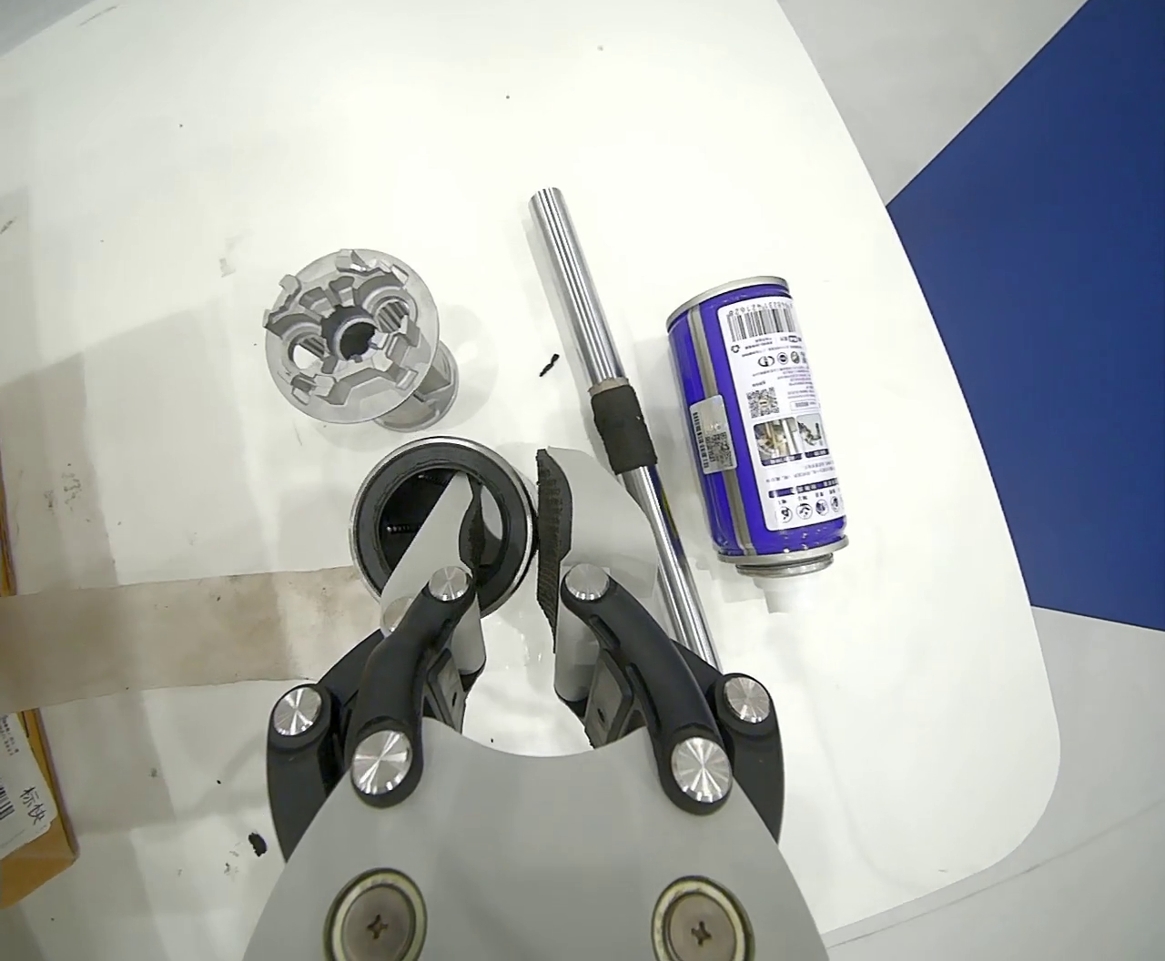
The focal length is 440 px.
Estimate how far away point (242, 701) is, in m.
0.19
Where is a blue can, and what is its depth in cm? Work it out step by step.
Position in the image: (760, 419)
Endpoints: (722, 287), (790, 573)
Span in the image = √((790 − 722)² + (573 − 287)²) = 294 px
Real span ≈ 9.6 cm
Depth = focal length × real span ÷ span in the image = 440 × 9.6 ÷ 294 = 14.4 cm
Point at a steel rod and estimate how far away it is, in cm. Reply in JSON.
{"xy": [582, 309], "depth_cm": 17.3}
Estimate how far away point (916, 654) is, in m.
0.17
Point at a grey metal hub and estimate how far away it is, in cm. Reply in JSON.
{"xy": [350, 340], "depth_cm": 14.7}
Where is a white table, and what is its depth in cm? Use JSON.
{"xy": [274, 136], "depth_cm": 20.4}
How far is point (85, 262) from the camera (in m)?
0.21
